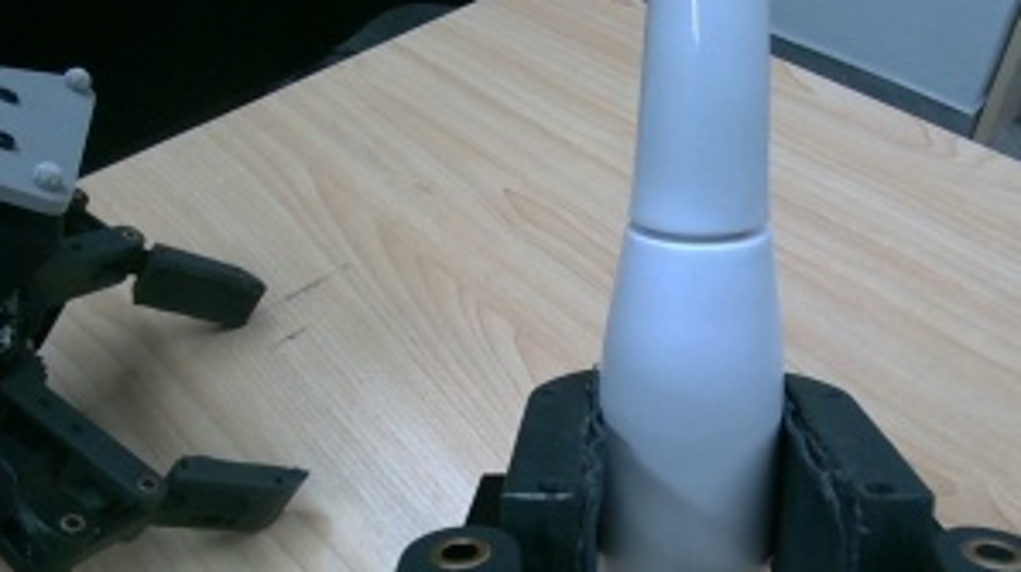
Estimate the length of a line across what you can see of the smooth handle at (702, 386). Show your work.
Physical span ≈ 2.2 cm
Endpoints: (600, 385), (782, 388)
Apparent span = sqrt((782 - 600)^2 + (388 - 385)^2) = 182 px
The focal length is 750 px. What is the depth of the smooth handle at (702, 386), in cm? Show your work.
Distance = focal length * physical span / apparent span = 750 * 2.2 / 182 = 9.1 cm
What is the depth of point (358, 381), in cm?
27.2
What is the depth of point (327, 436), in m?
0.258
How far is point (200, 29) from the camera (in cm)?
122.0
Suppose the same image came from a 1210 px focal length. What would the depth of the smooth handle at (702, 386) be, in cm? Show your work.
Distance = focal length * physical span / apparent span = 1210 * 2.2 / 182 = 14.6 cm
